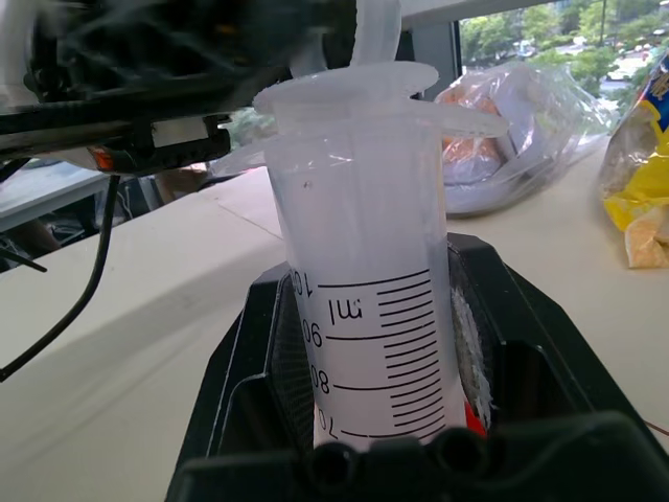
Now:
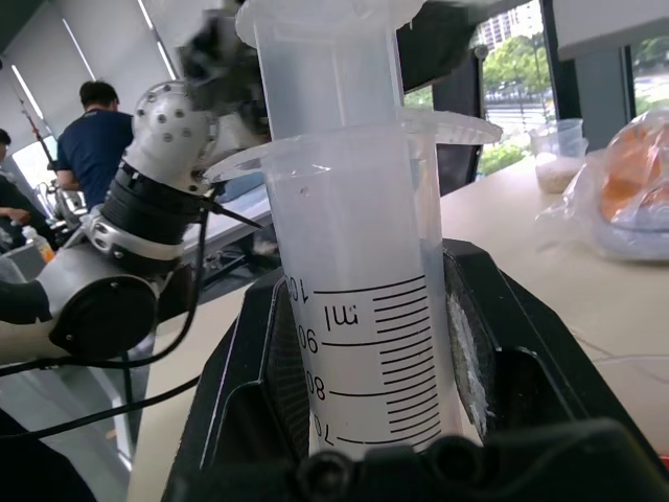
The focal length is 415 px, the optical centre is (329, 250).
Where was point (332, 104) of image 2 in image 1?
moved
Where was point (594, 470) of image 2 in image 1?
on the gripper
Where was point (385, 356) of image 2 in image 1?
moved
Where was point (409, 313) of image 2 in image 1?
moved
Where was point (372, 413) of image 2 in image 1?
moved
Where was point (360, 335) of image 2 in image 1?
moved
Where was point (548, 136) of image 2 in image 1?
hidden
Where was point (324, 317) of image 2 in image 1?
moved
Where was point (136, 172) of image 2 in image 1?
out of view
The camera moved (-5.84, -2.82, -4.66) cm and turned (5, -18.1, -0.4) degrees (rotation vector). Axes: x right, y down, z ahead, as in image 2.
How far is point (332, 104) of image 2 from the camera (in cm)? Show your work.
In image 1: it moved, so can't triangulate
Estimated depth ≈ 7.7 cm
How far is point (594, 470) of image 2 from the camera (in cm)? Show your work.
In image 1: it moves with the camera, so can't triangulate
Estimated depth ≈ 5.0 cm
